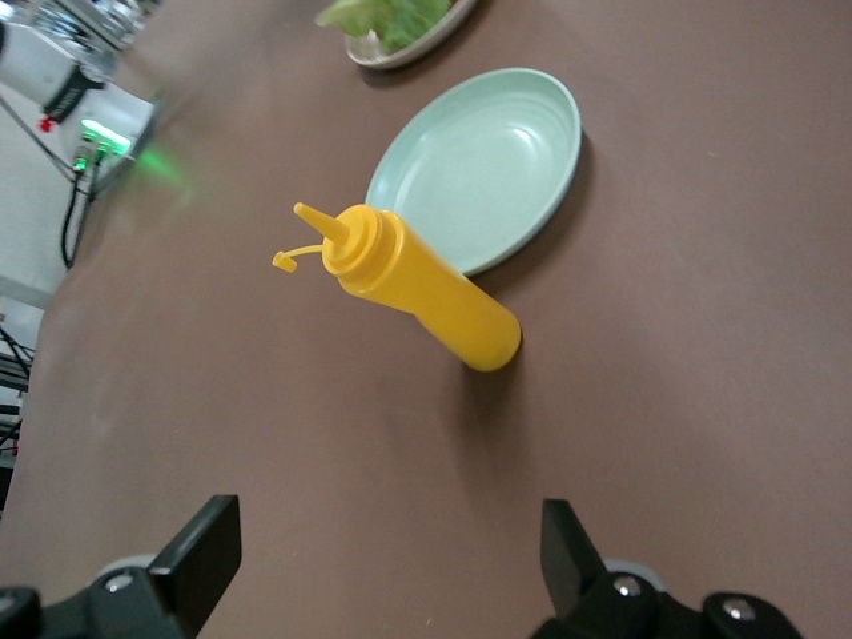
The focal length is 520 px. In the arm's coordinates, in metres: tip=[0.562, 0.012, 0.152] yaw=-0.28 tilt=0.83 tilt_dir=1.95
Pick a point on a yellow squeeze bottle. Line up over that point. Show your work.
Yellow squeeze bottle: at (380, 260)
Going straight down, the gripper lands at: (571, 544)
Gap right in the image ≈ -0.022 m
Gap up in the image ≈ 0.114 m
Image right, in the arm's axes = (cos(yaw), sin(yaw)) = (cos(-0.28), sin(-0.28)) = (0.961, -0.276)
Image up, in the arm's axes = (-sin(yaw), cos(yaw)) = (0.276, 0.961)
Move = gap right × image right + gap up × image up = -0.022 × (0.961, -0.276) + 0.114 × (0.276, 0.961) = (0.010, 0.116) m
Goal = tip + move = (0.562, 0.012) + (0.010, 0.116) = (0.572, 0.128) m
Distance to move = √(0.010² + 0.116²) = 0.116 m
Lined up before moving (within 0.02 m)? 0.116 ≥ 0.02, so no
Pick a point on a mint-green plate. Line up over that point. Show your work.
Mint-green plate: at (477, 172)
Going straight down, the gripper lands at: (571, 544)
Gap right in the image ≈ -0.032 m
Gap up in the image ≈ 0.286 m
Image right, in the arm's axes = (cos(yaw), sin(yaw)) = (cos(-0.28), sin(-0.28)) = (0.961, -0.276)
Image up, in the arm's axes = (-sin(yaw), cos(yaw)) = (0.276, 0.961)
Move = gap right × image right + gap up × image up = -0.032 × (0.961, -0.276) + 0.286 × (0.276, 0.961) = (0.048, 0.284) m
Goal = tip + move = (0.562, 0.012) + (0.048, 0.284) = (0.610, 0.296) m
Distance to move = √(0.048² + 0.284²) = 0.288 m
Lined up before moving (within 0.02 m)? 0.288 ≥ 0.02, so no
